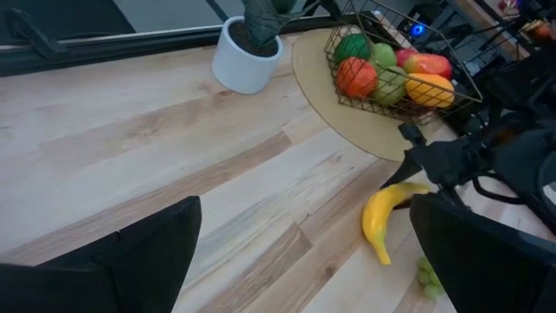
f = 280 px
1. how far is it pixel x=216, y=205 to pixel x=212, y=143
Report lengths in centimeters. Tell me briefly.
Roughly 8.9 centimeters.
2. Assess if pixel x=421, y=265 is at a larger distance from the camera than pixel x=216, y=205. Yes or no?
Yes.
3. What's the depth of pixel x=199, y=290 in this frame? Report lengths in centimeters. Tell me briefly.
Its depth is about 28.5 centimeters.
